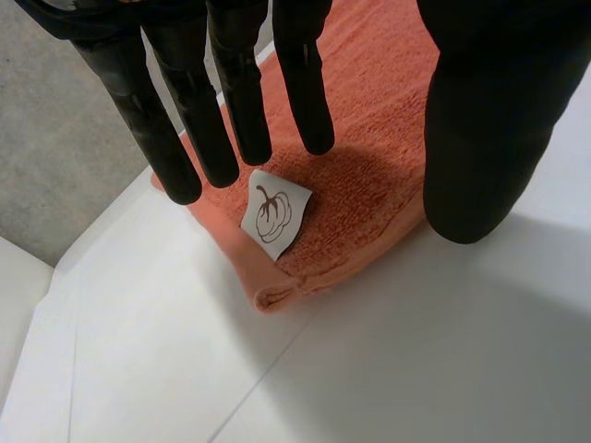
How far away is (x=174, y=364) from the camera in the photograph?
163mm

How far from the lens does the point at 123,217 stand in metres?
0.413

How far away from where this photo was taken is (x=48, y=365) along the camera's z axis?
256mm

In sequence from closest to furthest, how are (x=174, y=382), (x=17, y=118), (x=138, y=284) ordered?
(x=174, y=382)
(x=138, y=284)
(x=17, y=118)

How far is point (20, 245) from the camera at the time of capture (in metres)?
0.535

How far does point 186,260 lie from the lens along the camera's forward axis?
9.02 inches

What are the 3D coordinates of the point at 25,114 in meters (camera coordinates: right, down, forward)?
(-0.379, -0.154, 0.503)

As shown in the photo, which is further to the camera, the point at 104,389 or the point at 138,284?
the point at 138,284

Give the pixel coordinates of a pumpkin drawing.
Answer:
[274,213]

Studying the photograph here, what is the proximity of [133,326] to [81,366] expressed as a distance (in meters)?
0.045

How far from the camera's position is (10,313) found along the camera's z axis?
36.8cm

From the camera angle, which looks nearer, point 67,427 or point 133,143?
point 67,427

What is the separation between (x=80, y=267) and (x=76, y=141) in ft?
0.815

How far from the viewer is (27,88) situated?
49.7cm

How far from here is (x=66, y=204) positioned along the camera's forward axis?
0.552 meters

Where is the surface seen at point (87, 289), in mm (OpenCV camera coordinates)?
(-186, 58, 320)

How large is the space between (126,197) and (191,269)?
370 millimetres

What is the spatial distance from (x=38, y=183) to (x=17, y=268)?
0.136m
